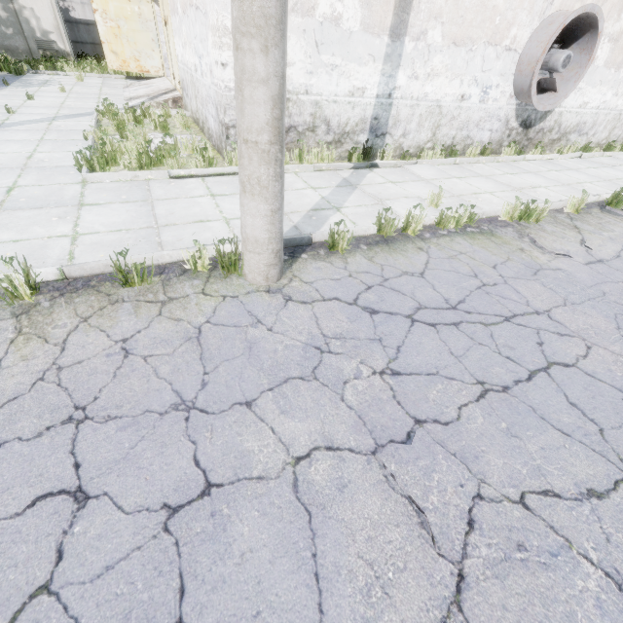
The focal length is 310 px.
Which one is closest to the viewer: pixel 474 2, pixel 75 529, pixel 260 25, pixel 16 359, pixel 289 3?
pixel 75 529

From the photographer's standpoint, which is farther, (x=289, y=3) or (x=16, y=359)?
(x=289, y=3)

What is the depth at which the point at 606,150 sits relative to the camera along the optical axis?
12055mm

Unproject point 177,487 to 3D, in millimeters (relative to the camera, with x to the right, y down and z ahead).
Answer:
(-859, 1128, 1999)

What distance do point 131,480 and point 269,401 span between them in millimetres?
1030

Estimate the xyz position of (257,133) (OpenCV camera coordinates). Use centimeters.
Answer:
(-46, -152, 267)

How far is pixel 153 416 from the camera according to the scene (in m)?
2.35

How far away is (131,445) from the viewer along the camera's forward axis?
7.12 feet

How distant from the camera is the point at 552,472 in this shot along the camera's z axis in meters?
2.29

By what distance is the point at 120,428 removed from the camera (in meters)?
2.25

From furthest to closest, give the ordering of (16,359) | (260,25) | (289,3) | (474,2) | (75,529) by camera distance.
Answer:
(474,2) > (289,3) > (16,359) > (260,25) > (75,529)

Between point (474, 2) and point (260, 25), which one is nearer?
point (260, 25)

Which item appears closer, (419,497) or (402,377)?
(419,497)

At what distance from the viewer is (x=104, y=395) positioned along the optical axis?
8.00 ft

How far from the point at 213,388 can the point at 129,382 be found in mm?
681

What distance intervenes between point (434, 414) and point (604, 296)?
3.52 metres

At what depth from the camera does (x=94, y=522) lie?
182 cm

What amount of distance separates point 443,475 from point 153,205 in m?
5.36

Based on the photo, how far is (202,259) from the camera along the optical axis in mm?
3709

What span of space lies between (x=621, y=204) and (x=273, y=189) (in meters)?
8.72

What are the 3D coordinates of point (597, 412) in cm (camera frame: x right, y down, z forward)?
(252, 89, 275)

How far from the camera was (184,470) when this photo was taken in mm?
2076

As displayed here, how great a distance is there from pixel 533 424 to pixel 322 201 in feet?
15.5
